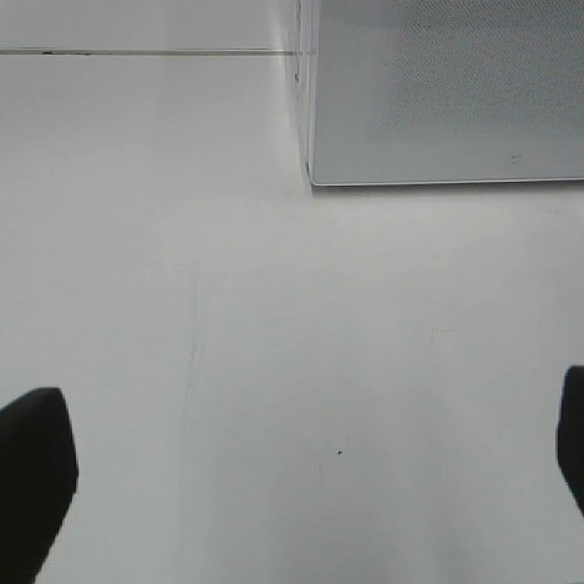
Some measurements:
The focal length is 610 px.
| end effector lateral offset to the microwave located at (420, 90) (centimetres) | right 8.0 |
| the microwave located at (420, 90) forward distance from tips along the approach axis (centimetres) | 37.4 |
